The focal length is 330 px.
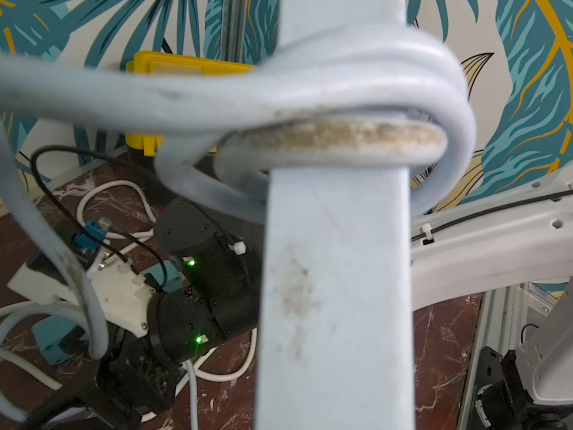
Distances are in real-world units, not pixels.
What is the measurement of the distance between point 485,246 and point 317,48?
0.686ft

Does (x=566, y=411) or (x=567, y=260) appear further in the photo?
(x=566, y=411)

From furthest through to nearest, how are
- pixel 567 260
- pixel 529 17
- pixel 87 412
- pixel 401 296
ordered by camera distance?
pixel 529 17
pixel 87 412
pixel 567 260
pixel 401 296

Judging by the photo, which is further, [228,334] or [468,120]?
[228,334]

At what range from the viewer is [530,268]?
0.699ft

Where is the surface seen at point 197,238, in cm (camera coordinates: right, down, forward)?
(-5.9, 1.5, 23.7)

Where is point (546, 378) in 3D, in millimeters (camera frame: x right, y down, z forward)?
(285, 168, 325)

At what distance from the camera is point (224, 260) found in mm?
243

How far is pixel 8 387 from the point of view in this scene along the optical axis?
408mm

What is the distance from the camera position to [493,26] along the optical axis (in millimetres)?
486

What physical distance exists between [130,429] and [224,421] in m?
0.17

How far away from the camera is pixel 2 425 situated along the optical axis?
387 millimetres

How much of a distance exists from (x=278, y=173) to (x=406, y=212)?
25mm

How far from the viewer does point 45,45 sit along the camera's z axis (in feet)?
1.68

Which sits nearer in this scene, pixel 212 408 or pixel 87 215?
pixel 212 408

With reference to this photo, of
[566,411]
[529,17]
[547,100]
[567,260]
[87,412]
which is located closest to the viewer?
[567,260]

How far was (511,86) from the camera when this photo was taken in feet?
1.67

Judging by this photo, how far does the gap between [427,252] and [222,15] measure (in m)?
0.70

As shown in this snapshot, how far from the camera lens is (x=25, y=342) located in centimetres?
44.0

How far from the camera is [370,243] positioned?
59mm

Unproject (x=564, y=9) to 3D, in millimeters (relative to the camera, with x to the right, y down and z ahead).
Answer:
(393, -273, 428)

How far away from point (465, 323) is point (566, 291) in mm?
324

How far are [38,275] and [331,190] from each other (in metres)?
0.26
